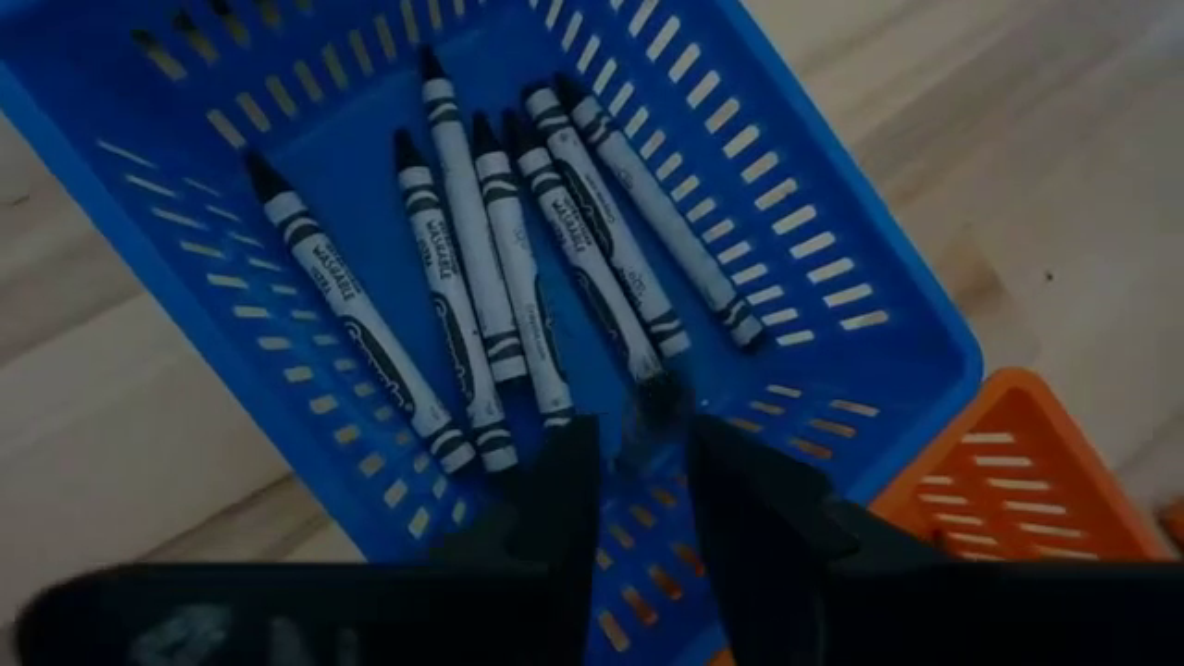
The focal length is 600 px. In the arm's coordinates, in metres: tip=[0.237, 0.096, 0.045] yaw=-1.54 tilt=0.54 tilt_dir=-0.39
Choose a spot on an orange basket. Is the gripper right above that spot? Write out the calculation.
Orange basket: pixel (1009, 493)
Going straight down, the gripper lands at: (586, 436)
Gap right in the picture ~ 0.098 m
Gap up in the picture ~ -0.014 m
Picture right, in the arm's axes = (cos(yaw), sin(yaw)) = (cos(-1.54), sin(-1.54)) = (0.031, -1.000)
Picture up, in the arm's axes = (-sin(yaw), cos(yaw)) = (1.000, 0.031)
Move = gap right * picture right + gap up * picture up = 0.098 * (0.031, -1.000) + (-0.014) * (1.000, 0.031) = (-0.011, -0.098) m
New position = tip + move = (0.237, 0.096) + (-0.011, -0.098) = (0.226, -0.002) m
Length of the move = sqrt((-0.011)**2 + (-0.098)**2) = 0.099 m
Lined up (within 0.02 m)? 0.099 >= 0.02, so no
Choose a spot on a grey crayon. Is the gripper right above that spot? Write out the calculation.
Grey crayon: pixel (309, 246)
Going straight down, the gripper lands at: (586, 436)
Gap right in the picture ~ -0.070 m
Gap up in the picture ~ 0.045 m
Picture right, in the arm's axes = (cos(yaw), sin(yaw)) = (cos(-1.54), sin(-1.54)) = (0.031, -1.000)
Picture up, in the arm's axes = (-sin(yaw), cos(yaw)) = (1.000, 0.031)
Move = gap right * picture right + gap up * picture up = -0.070 * (0.031, -1.000) + 0.045 * (1.000, 0.031) = (0.043, 0.071) m
New position = tip + move = (0.237, 0.096) + (0.043, 0.071) = (0.280, 0.167) m
Length of the move = sqrt(0.043**2 + 0.071**2) = 0.083 m
Lined up (within 0.02 m)? 0.083 >= 0.02, so no
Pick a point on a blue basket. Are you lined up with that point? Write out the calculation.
Blue basket: pixel (150, 82)
Going straight down, the gripper lands at: (586, 436)
Gap right in the picture ~ -0.093 m
Gap up in the picture ~ 0.068 m
Picture right, in the arm's axes = (cos(yaw), sin(yaw)) = (cos(-1.54), sin(-1.54)) = (0.031, -1.000)
Picture up, in the arm's axes = (-sin(yaw), cos(yaw)) = (1.000, 0.031)
Move = gap right * picture right + gap up * picture up = -0.093 * (0.031, -1.000) + 0.068 * (1.000, 0.031) = (0.065, 0.095) m
New position = tip + move = (0.237, 0.096) + (0.065, 0.095) = (0.302, 0.191) m
Length of the move = sqrt(0.065**2 + 0.095**2) = 0.115 m
Lined up (within 0.02 m)? 0.115 >= 0.02, so no
